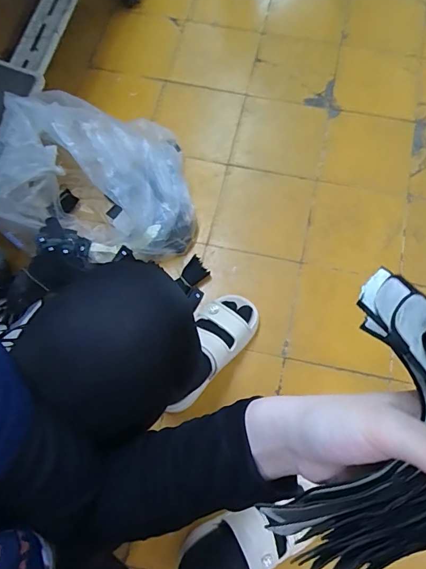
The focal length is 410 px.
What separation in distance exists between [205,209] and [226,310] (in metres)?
0.246

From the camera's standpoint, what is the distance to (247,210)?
0.882 metres

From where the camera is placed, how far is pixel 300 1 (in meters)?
1.015

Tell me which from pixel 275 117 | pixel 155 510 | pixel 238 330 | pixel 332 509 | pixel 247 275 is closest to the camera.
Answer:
pixel 332 509

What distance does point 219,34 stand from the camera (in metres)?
1.015

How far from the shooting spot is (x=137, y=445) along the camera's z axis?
33.0 centimetres

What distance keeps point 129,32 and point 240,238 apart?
1.894ft

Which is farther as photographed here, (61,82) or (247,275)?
(61,82)

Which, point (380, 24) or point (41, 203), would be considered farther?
point (380, 24)

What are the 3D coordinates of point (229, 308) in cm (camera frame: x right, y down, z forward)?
(3.1, 4.5, 76.8)

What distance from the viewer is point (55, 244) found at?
80.8 centimetres

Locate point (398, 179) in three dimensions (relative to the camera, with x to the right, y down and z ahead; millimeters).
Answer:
(398, -224, 866)

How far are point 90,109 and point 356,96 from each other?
58.5 centimetres

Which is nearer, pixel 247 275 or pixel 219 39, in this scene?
pixel 247 275

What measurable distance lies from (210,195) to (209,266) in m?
0.165

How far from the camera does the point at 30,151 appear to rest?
2.392ft

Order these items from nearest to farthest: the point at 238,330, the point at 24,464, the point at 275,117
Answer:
1. the point at 24,464
2. the point at 238,330
3. the point at 275,117

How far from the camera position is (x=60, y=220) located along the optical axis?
33.88 inches

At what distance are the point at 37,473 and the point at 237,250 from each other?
0.623 metres

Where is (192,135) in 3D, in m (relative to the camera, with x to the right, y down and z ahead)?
(-0.043, -0.327, 0.923)

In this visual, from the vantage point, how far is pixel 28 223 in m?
0.799

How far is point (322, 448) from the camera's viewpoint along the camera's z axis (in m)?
0.225

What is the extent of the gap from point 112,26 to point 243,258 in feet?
2.130
